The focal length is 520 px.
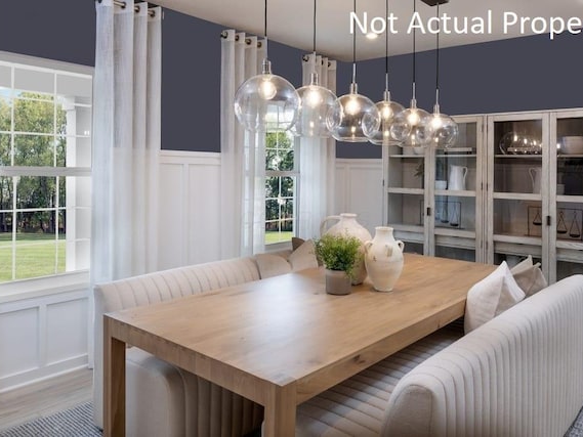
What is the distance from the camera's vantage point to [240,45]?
417 centimetres

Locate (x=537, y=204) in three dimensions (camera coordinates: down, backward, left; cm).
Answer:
(-11, -411, -197)

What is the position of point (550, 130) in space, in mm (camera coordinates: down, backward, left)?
(-682, -3963, -2006)

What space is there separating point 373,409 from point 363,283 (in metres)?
0.94

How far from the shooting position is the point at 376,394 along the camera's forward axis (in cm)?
213

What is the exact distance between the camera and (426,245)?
4.70 metres

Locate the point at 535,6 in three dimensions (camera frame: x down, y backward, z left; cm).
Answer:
(-146, -352, -168)

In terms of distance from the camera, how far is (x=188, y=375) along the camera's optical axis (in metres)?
2.29

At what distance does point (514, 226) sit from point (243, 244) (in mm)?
2260

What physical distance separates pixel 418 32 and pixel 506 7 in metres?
0.79

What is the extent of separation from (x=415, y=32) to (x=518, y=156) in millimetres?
1313

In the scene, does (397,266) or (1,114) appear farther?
(1,114)

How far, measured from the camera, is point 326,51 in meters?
4.97

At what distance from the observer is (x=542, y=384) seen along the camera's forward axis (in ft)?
7.07

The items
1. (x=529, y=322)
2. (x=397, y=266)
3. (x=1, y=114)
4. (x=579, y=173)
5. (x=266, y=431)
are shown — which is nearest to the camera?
(x=266, y=431)

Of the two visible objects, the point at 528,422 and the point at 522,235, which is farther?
the point at 522,235

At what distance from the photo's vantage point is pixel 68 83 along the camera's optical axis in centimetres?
351

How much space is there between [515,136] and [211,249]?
2650mm

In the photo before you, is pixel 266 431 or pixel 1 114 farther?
pixel 1 114

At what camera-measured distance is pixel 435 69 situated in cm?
495

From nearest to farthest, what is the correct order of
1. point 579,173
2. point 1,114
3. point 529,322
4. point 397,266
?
point 529,322
point 397,266
point 1,114
point 579,173

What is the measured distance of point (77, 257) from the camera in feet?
12.0

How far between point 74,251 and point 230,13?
2042mm
